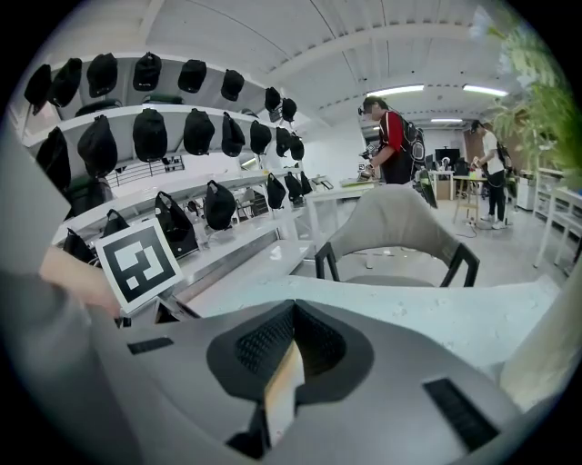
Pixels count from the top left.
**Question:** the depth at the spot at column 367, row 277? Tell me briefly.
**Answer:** Somewhere near 524 millimeters.

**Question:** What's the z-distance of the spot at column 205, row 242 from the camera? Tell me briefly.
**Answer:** Its depth is about 701 millimeters.

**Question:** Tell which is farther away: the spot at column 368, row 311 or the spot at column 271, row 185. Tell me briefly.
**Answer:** The spot at column 271, row 185 is more distant.

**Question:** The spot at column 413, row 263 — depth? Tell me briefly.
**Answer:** It's about 1073 millimeters away.

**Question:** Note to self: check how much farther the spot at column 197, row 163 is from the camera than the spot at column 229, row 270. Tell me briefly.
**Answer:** Estimated 3091 millimeters.

